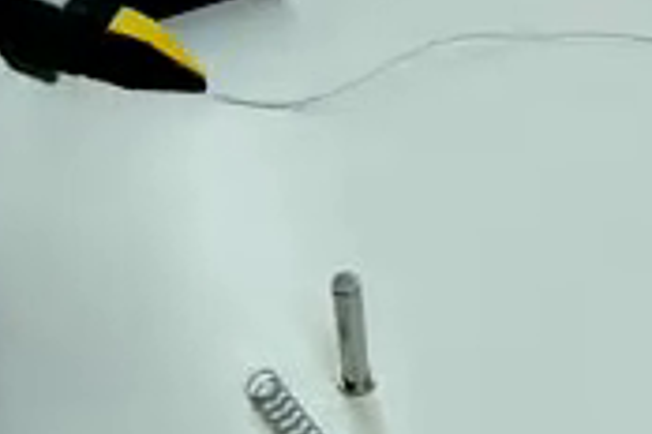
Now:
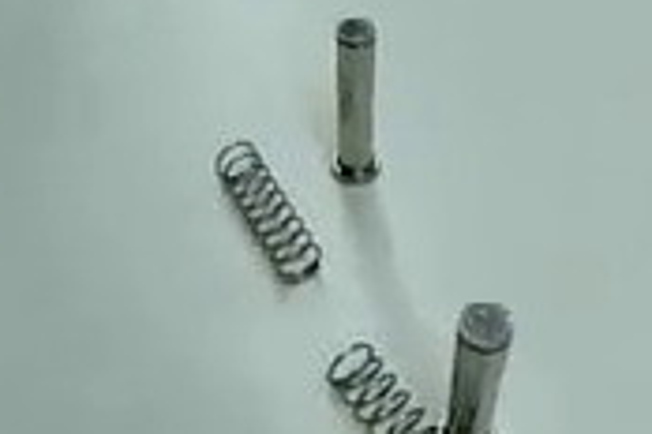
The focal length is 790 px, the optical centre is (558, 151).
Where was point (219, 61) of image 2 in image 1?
[237, 301]
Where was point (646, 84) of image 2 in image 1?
[589, 285]
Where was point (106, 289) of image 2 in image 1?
out of view
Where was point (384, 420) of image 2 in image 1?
out of view
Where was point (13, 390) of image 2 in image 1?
out of view
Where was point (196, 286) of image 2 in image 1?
out of view
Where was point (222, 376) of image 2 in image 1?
out of view
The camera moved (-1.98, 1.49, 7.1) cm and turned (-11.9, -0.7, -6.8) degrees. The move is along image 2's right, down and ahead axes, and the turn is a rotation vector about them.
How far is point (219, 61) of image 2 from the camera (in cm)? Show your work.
In image 1: (237, 301)
Lens distortion: too large to triangulate
Depth by eye ≈ 28.9 cm
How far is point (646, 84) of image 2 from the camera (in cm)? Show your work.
In image 1: (589, 285)
Lens distortion: small
Without the rotation = (589, 285) rotated by (11.9, 0.7, 6.8) degrees = (592, 123)
Parallax in x = 592 - 646 = -54 px
Pixels from centre = 592 - 558 = 34 px
Depth = (focal length · move right - pixels from centre · move ahead) / parallax = (790 · (-1.98) - 34 · 7.1) / (-54) = (-1564.2 - 241.4) / (-54) = -1805.6 / (-54) = 33.4 cm
